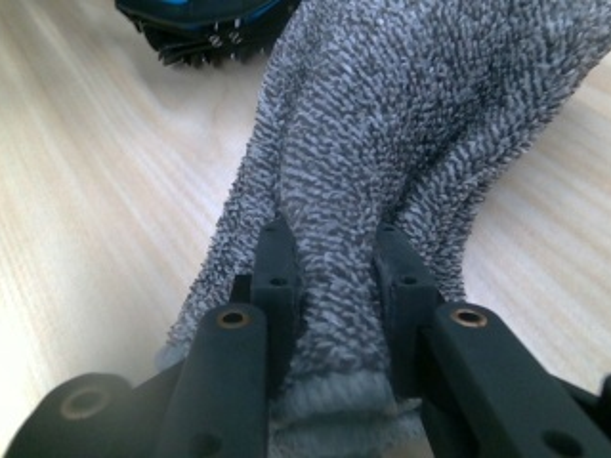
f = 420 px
real distance the point at (18, 365) to the point at (573, 407):
14.2 cm
farther from camera (the point at (443, 226) vs the point at (18, 365)):
the point at (18, 365)
more distant of the point at (136, 407) / the point at (350, 168):
the point at (350, 168)
the point at (573, 407) depth estimate:
4.9 cm
measured depth of the point at (33, 342):
12.5 cm
distance the point at (33, 342) to the point at (443, 226):
12.5 cm
